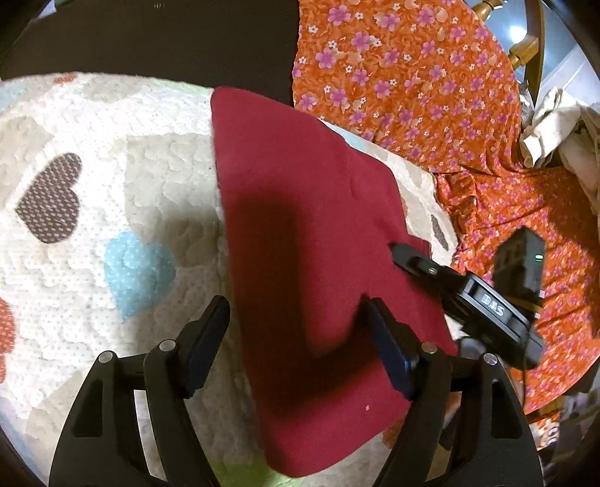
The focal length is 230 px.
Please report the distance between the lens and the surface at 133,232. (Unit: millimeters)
131 mm

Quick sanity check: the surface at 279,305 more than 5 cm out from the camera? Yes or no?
yes

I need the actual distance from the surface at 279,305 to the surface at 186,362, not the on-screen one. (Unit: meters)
0.069 m

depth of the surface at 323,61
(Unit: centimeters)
25.6 cm

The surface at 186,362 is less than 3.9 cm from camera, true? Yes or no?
no

